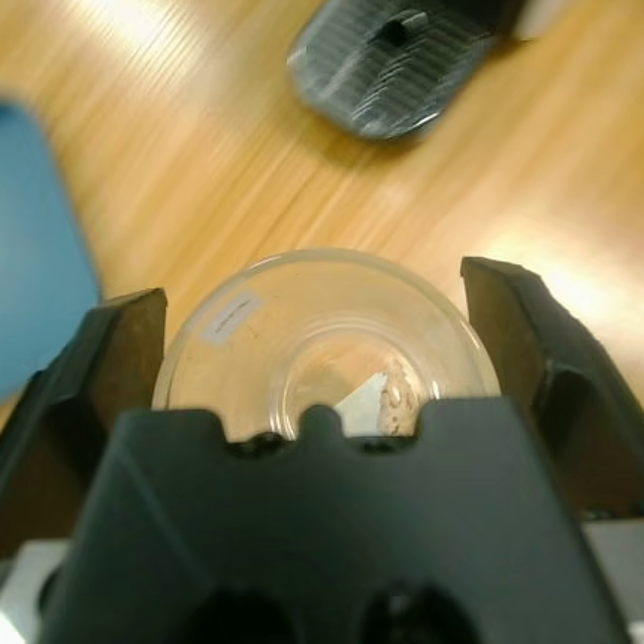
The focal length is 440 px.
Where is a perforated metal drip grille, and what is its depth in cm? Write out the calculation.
Position in the image: (386, 54)
Opposite edges: (321, 9), (445, 103)
Size in the image = √((445 − 321)² + (103 − 9)²) = 156 px
Physical size ≈ 8.1 cm
Depth = focal length × physical size ÷ size in the image = 440 × 8.1 ÷ 156 = 22.8 cm
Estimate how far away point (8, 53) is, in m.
0.278
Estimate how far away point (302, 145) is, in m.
0.245
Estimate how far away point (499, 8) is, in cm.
20.0
